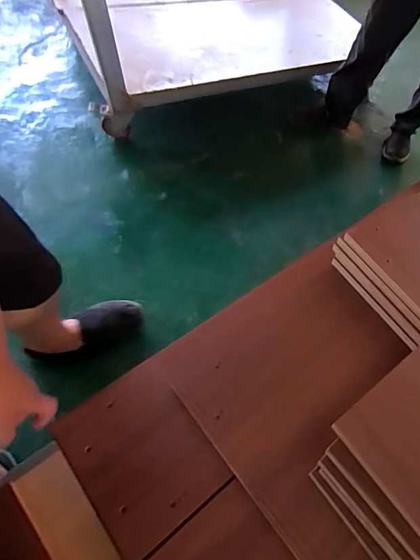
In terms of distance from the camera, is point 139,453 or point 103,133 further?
point 103,133

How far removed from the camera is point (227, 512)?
1.803 ft

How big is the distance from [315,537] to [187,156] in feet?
4.065

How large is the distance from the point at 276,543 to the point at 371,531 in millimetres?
123

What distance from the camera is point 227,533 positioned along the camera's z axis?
1.760 feet

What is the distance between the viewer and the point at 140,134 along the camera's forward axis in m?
1.430

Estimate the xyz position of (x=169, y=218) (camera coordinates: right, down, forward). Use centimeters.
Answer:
(-9.7, -18.9, 124.3)

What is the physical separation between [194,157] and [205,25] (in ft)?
1.923

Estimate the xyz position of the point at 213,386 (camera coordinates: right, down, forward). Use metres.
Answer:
(0.019, 0.159, 0.626)

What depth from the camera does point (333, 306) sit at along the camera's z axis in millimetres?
686

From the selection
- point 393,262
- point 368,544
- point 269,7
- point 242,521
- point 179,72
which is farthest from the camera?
point 269,7

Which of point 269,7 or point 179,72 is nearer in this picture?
point 179,72

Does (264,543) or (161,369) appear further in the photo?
(161,369)

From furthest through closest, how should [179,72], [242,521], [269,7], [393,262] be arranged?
1. [269,7]
2. [179,72]
3. [393,262]
4. [242,521]

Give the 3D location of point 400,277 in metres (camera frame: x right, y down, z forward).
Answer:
(0.322, -0.005, 0.605)

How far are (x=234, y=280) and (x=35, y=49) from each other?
128.5 cm

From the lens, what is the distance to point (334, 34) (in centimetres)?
149.0

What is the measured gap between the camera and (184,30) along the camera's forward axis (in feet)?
5.130

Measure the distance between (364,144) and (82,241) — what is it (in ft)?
3.432

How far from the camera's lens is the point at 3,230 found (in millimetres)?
629

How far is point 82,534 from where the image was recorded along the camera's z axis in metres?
0.558

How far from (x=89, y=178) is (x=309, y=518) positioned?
110.8cm

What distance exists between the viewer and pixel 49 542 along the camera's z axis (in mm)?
553
